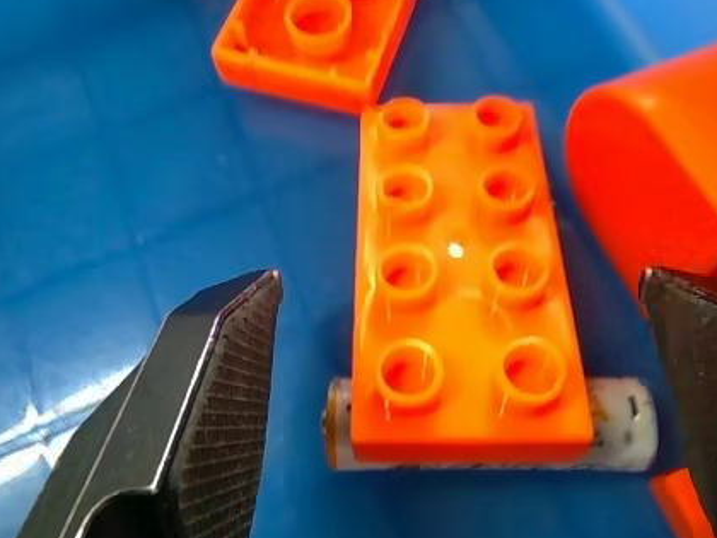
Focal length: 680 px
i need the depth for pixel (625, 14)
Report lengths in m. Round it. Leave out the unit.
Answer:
0.14
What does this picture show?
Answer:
An orange toy brick rests on top of a battery on a blue surface, between the dark fingers of a gripper.
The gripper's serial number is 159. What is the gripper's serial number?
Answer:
The gripper's serial number is 159.
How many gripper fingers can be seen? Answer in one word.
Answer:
Two
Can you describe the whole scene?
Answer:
A long orange toy brick with eight round studs lies across a cylindrical battery on a shiny blue surface. Other orange pieces are partly in view, including a square one at the top and a rounded one at the right. Dark metal gripper fingers reach in from the left and right edges.
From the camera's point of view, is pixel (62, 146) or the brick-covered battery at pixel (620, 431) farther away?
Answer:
pixel (62, 146)
